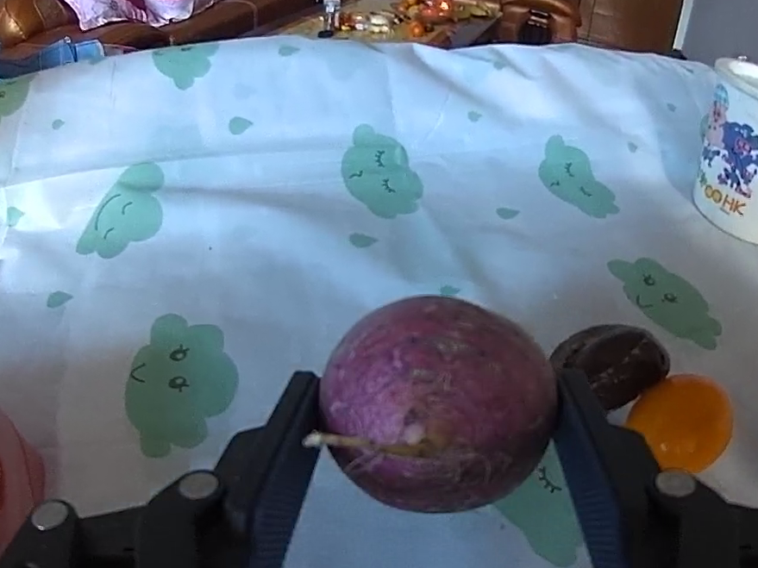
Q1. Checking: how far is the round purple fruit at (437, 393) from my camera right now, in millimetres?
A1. 93

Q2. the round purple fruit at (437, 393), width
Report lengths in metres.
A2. 0.048

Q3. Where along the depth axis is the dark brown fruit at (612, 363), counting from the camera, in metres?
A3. 0.163

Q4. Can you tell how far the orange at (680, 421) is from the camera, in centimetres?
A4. 14.8

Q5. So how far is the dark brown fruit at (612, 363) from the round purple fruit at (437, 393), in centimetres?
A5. 9.1

